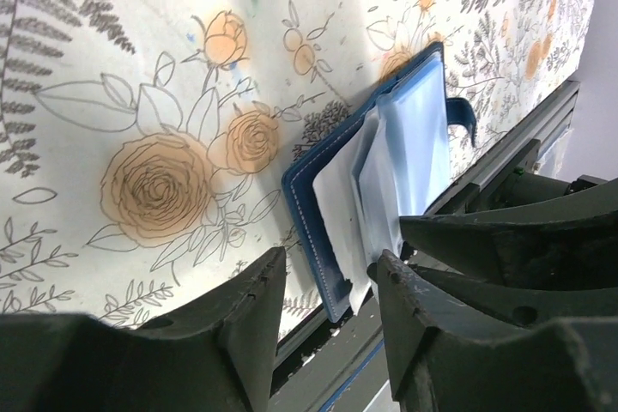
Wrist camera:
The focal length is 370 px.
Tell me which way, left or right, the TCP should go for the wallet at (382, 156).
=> right
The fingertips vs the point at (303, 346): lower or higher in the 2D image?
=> higher
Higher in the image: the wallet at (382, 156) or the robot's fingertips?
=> the wallet at (382, 156)
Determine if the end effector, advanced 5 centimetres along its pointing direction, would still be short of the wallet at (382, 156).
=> yes
